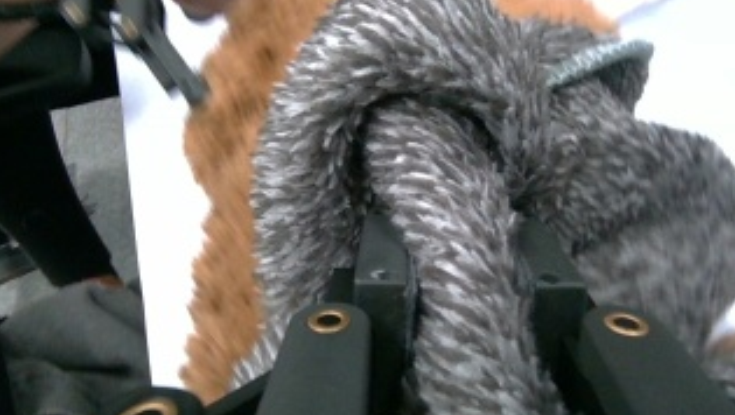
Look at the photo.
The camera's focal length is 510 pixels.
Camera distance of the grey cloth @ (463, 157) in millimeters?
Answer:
89
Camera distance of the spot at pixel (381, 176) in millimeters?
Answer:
92
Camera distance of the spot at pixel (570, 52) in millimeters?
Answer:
110
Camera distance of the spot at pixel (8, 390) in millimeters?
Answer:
306
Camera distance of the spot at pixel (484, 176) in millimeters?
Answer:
89
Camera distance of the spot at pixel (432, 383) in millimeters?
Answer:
71
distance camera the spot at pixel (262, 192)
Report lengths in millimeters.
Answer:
98
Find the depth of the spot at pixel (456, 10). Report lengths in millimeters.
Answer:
91
